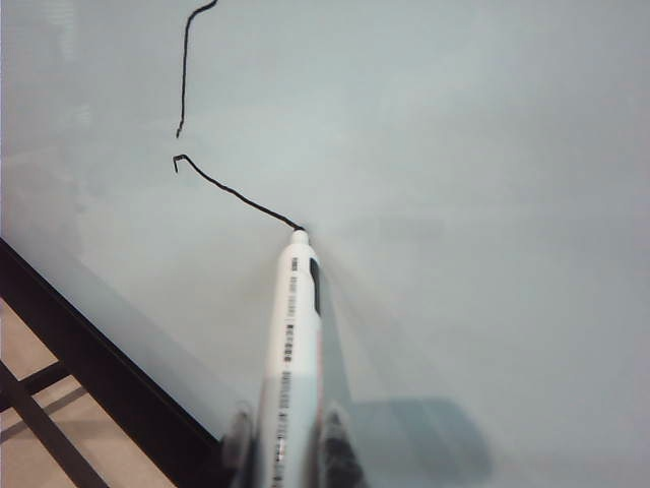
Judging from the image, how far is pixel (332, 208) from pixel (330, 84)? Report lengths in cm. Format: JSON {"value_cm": 5}
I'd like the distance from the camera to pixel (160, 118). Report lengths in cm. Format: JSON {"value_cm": 23}
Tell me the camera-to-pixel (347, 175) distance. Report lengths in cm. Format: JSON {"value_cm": 17}
